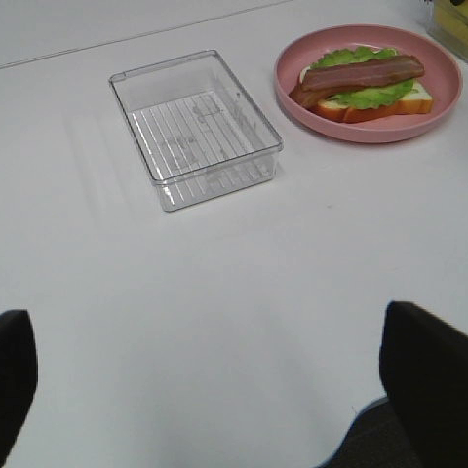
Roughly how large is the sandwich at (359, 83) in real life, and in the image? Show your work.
Actual span ≈ 14.6 cm
Opposite edges: (289, 93), (420, 76)
Span in pixels = sqrt((420 - 289)^2 + (93 - 76)^2) = 132 px
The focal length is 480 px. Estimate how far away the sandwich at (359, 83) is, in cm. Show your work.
Depth = focal length * actual span / span in pixels = 480 * 14.6 / 132 = 53.1 cm
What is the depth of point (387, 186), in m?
0.483
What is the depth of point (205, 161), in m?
0.521
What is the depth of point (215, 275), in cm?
42.4
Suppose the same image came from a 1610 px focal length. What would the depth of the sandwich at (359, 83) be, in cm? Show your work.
Depth = focal length * actual span / span in pixels = 1610 * 14.6 / 132 = 178.1 cm
